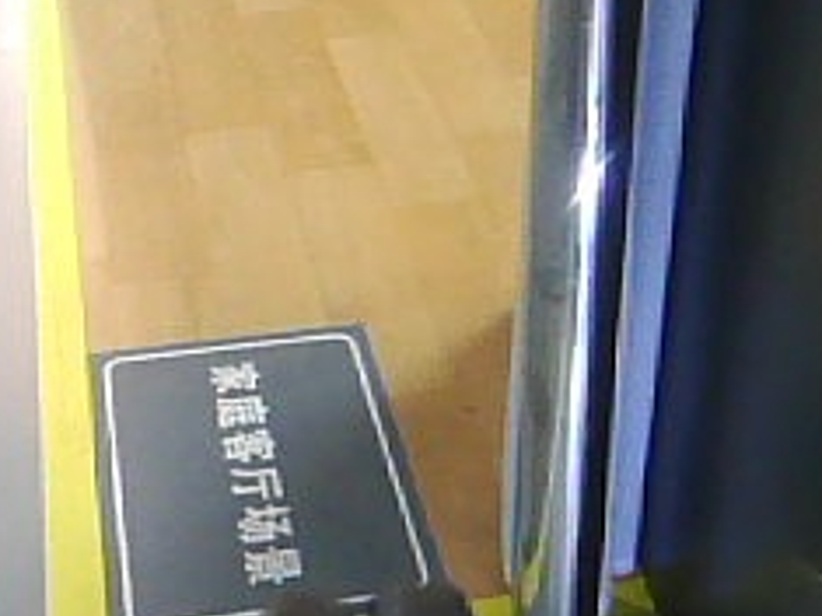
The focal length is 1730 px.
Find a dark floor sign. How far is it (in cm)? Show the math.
Location: (253, 460)
Opposite edges: (106, 500), (403, 458)
Apparent size = √((403 - 106)² + (500 - 458)²) = 300 px
Real size ≈ 29.5 cm
Depth = focal length · real size / apparent size = 1730 · 29.5 / 300 = 170.1 cm
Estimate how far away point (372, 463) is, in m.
1.72
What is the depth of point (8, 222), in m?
2.12
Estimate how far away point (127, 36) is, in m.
2.57
